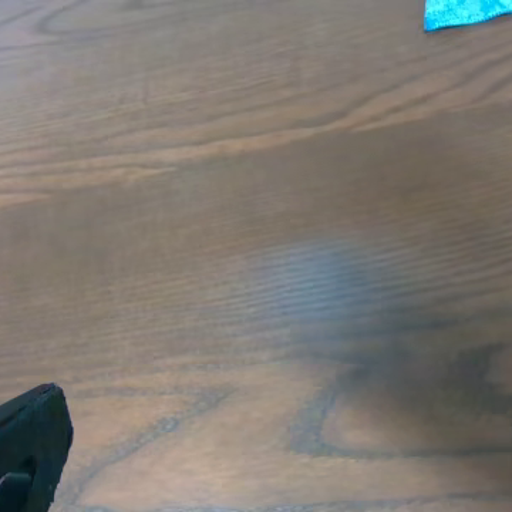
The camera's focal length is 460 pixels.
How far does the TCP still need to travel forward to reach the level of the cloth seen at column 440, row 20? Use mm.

Approx. 370 millimetres.

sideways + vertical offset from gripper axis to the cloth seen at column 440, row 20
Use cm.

Move the gripper 13.0 centimetres right and 9.0 centimetres up.

